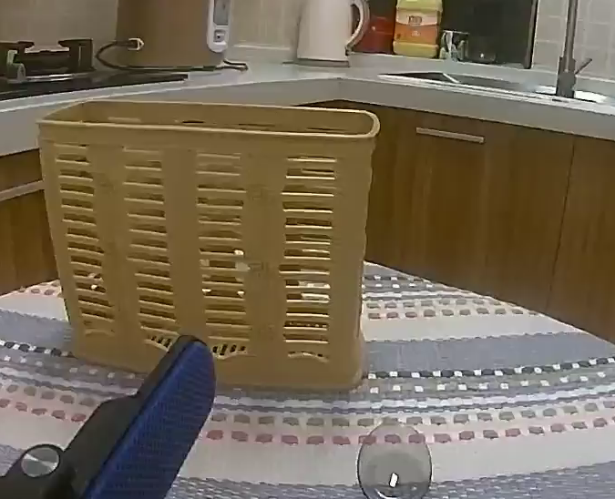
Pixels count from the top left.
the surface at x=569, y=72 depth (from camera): 1.25 meters
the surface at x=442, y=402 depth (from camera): 0.30 meters
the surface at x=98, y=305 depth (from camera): 0.31 meters
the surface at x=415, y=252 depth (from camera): 1.21 meters
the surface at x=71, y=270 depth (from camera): 0.31 meters
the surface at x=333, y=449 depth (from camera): 0.27 meters
